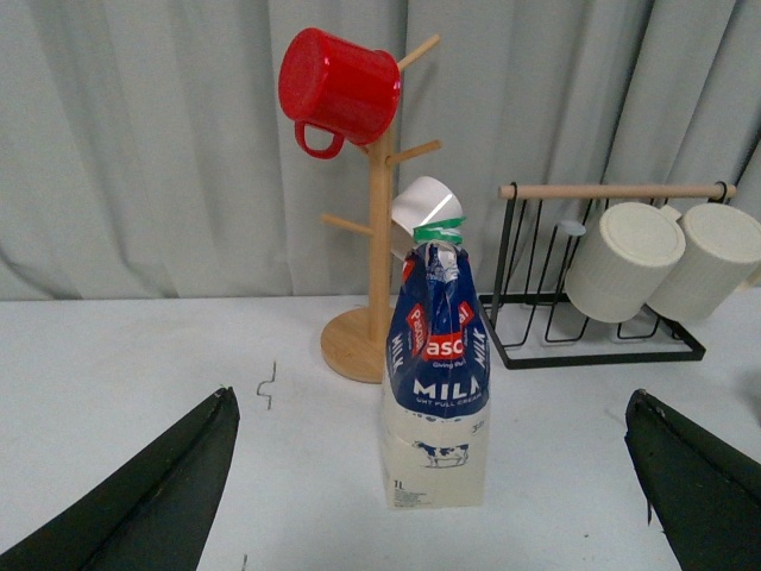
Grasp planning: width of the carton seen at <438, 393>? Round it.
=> About 0.07 m.
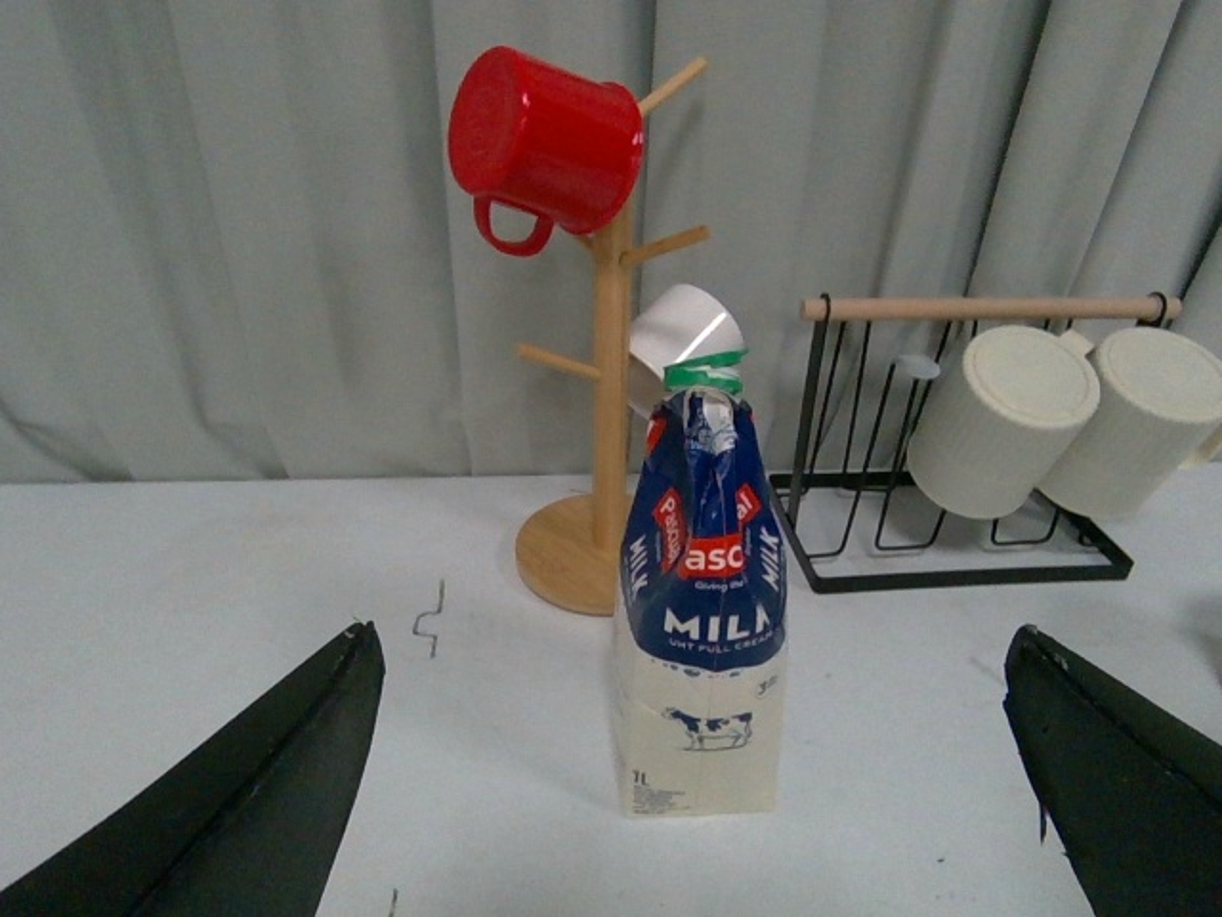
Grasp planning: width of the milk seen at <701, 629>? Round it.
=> About 0.07 m.
